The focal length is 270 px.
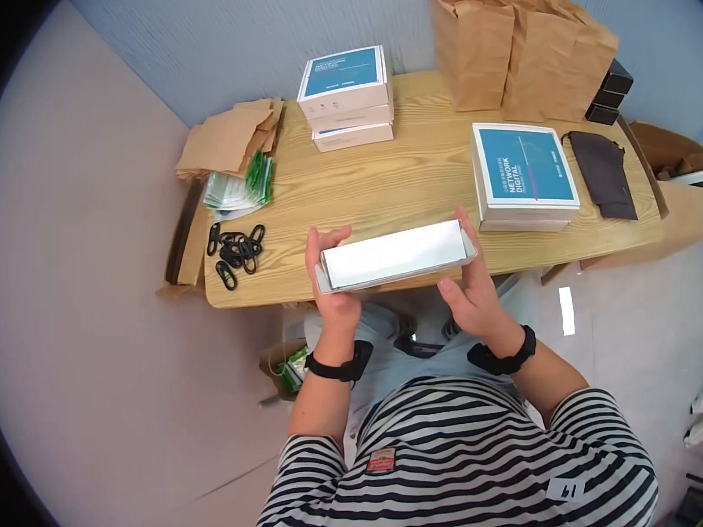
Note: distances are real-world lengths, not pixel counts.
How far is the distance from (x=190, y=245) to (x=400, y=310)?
85.9cm

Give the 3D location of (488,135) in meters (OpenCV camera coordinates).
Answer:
(0.234, -0.228, 0.390)

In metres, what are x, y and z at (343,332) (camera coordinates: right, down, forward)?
(-0.012, 0.092, 0.352)

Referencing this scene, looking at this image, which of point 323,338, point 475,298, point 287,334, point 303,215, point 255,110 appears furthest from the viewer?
point 287,334

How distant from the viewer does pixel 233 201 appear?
0.597 m

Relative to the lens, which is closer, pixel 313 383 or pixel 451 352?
pixel 313 383

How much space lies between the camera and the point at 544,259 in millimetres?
421

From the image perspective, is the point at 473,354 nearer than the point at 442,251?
No

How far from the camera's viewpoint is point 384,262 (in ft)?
1.039

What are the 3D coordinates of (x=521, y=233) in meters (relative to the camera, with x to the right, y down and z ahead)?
(0.313, -0.057, 0.426)

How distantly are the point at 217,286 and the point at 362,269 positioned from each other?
1.354 feet

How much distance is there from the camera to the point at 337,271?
0.328 meters

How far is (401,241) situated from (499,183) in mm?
207

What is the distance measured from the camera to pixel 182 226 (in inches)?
26.51

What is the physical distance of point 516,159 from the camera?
1.200 ft

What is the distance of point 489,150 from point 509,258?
0.666 feet

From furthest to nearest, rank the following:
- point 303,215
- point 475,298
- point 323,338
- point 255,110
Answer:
point 255,110, point 303,215, point 323,338, point 475,298

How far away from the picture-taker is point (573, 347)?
97.1 centimetres

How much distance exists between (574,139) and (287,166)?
0.700 metres

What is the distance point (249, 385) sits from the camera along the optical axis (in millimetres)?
933

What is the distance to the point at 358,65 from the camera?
44.8 cm

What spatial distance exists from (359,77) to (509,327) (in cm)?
50.7

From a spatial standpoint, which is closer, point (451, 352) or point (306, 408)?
point (306, 408)
